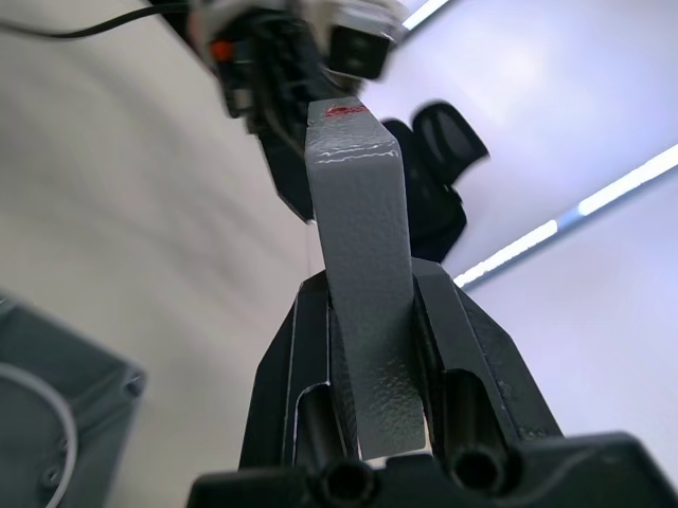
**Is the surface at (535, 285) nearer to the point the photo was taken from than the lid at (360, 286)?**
No.

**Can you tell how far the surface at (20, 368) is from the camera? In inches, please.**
6.6 in.

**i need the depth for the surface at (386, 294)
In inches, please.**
3.1 in.

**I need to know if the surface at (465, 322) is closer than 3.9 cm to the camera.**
No.

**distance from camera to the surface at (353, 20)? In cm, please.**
23.6 cm.

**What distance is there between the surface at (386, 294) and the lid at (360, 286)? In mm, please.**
5 mm.

